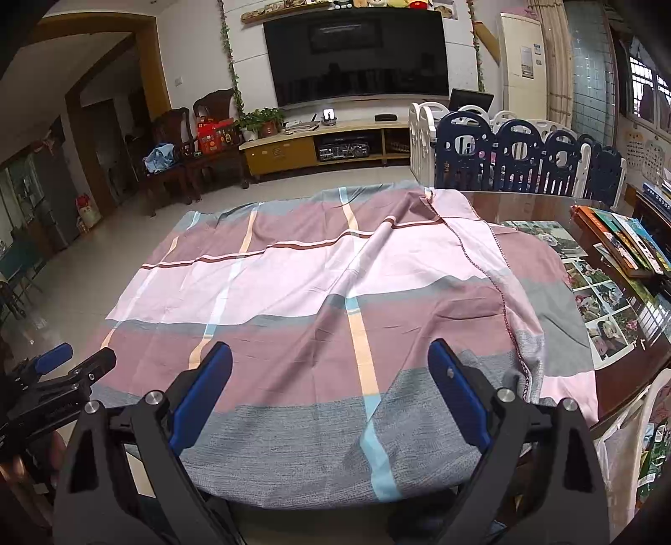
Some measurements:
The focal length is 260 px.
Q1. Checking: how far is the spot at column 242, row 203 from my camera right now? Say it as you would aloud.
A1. One hundred ninety-three centimetres

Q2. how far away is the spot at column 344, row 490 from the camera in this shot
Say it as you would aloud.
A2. Thirteen centimetres

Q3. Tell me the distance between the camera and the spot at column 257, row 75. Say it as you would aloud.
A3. One hundred ninety centimetres

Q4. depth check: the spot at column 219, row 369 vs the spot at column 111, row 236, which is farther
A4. The spot at column 111, row 236

